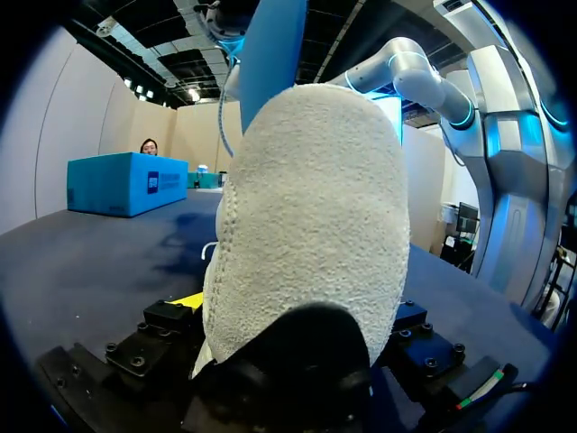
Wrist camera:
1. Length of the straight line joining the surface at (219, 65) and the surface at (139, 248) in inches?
about 204.5 inches
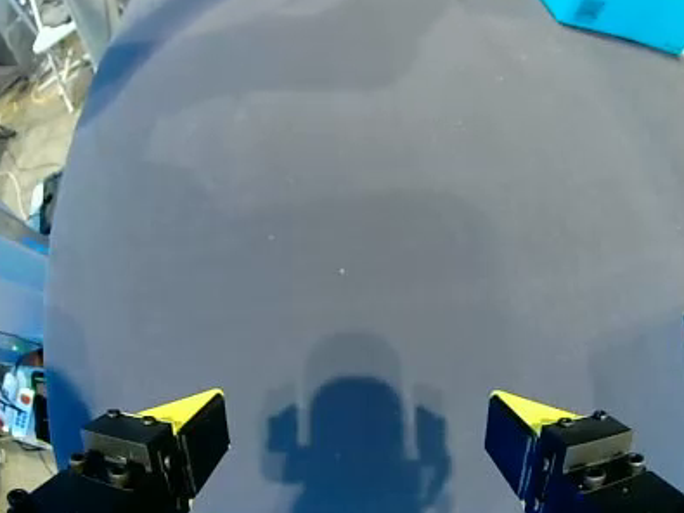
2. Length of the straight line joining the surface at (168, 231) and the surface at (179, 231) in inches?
about 0.4 inches
